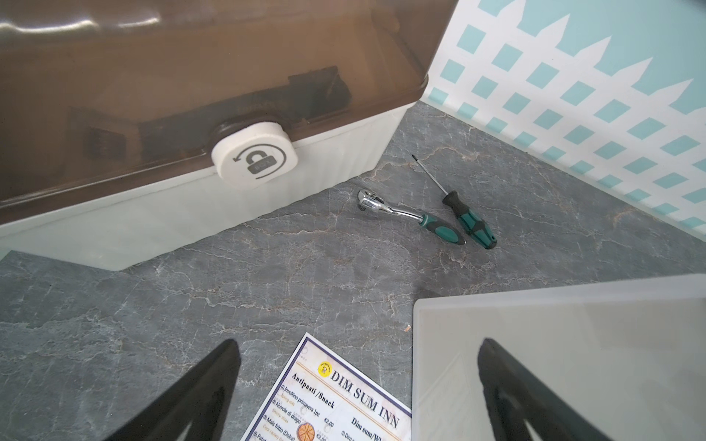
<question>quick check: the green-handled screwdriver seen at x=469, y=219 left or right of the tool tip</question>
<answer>That's right.</answer>
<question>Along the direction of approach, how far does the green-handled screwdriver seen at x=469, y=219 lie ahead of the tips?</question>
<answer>Approximately 22.8 centimetres.</answer>
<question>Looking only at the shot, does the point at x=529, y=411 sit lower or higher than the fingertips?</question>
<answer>The point at x=529, y=411 is lower in the shot.</answer>
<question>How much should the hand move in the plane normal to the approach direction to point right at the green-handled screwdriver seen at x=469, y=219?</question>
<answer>You'd move 15.1 centimetres to the right and 6.7 centimetres down.</answer>
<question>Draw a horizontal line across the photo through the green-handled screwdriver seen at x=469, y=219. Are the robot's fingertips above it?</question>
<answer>No.</answer>
